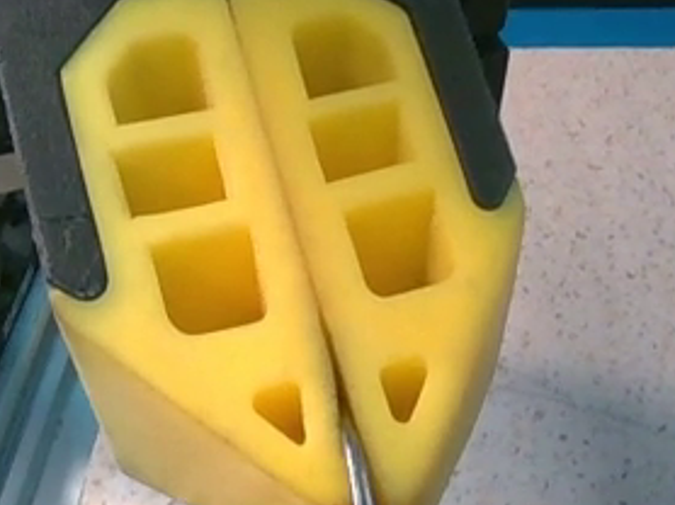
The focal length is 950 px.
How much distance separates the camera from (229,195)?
99 mm

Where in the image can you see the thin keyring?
(358, 491)

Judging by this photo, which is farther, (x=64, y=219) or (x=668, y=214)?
(x=668, y=214)

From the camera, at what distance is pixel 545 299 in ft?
1.438

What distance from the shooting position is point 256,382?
9.3 cm

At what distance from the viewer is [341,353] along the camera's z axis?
9.5 cm

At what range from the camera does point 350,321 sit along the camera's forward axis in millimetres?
96

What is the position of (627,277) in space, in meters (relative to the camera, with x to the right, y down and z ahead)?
(0.137, 0.012, 0.446)

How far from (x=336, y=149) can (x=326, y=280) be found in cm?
1.6

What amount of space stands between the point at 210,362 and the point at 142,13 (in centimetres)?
4.0

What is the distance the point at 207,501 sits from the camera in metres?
0.103

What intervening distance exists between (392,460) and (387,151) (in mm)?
35

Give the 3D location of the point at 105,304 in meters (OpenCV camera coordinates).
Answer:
(-0.023, 0.005, 0.094)

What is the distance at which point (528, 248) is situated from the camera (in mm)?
465

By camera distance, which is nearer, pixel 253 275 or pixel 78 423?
pixel 253 275

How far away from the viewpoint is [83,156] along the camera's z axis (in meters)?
0.098

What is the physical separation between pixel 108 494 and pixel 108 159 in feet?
0.965

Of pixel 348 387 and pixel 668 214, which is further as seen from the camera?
pixel 668 214
